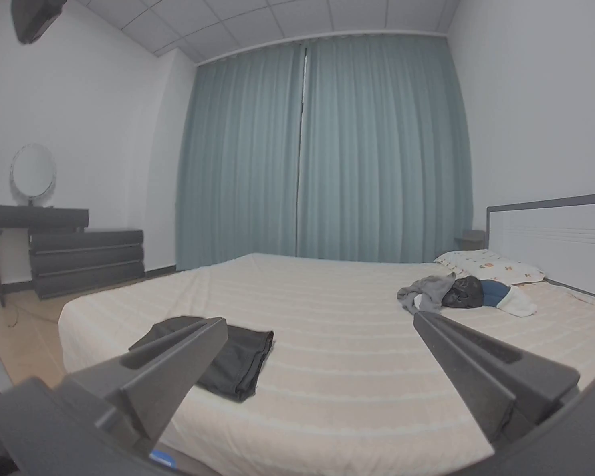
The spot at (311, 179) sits 1.9m from the camera.
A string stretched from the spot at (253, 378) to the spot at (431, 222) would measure 1.9m.
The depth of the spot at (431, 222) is 1.7m.
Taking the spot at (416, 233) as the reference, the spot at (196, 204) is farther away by 0.7m.
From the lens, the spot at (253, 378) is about 0.4m away.
